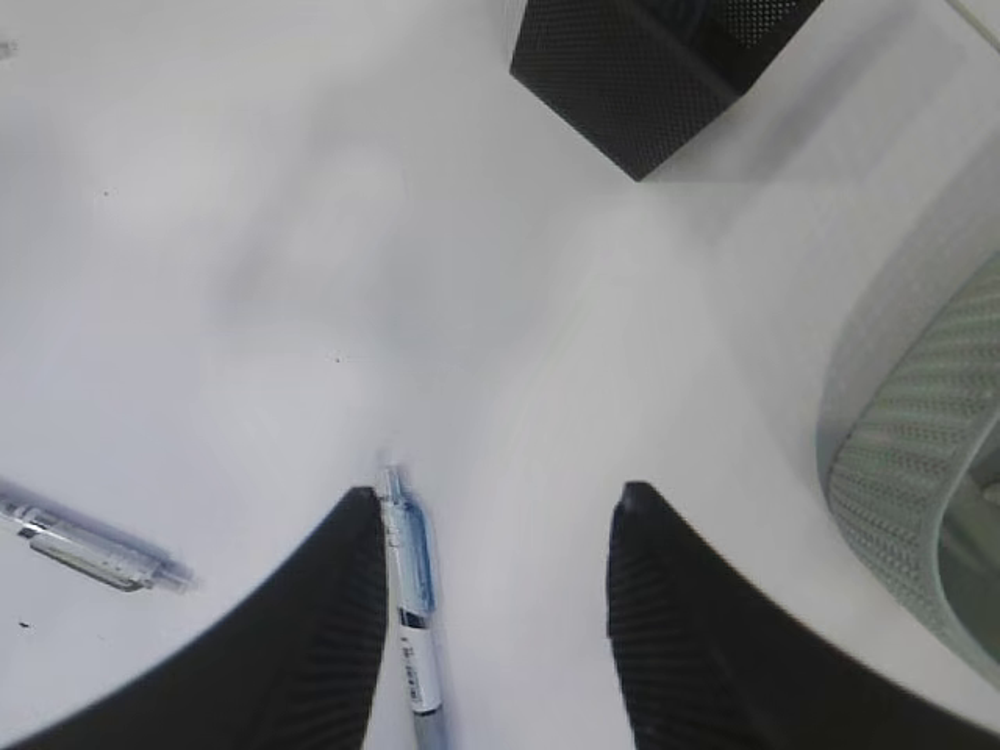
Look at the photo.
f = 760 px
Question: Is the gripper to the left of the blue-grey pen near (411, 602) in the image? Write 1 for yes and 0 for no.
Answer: 0

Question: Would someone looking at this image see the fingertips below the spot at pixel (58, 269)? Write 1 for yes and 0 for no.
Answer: 1.

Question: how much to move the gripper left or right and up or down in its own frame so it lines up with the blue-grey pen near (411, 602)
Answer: To line the gripper up with the blue-grey pen near (411, 602) in its own frame, it should move 1.2 inches to the left and 5.8 inches down.

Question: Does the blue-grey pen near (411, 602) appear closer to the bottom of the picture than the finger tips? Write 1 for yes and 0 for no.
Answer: 1.

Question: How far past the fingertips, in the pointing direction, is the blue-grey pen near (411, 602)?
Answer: Only counting the approach direction, the blue-grey pen near (411, 602) is forward of the fingertip plane by 5.4 inches.

